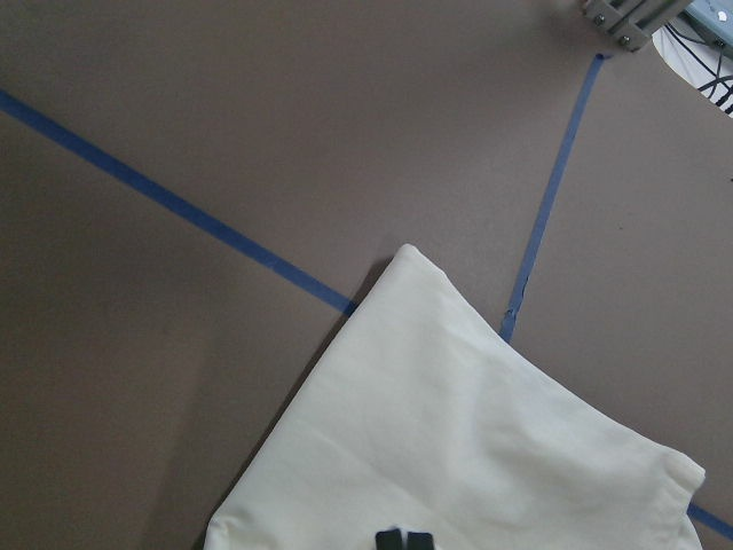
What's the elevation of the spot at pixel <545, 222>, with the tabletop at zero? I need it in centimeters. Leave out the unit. 0.0
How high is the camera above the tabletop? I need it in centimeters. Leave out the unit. 31.0
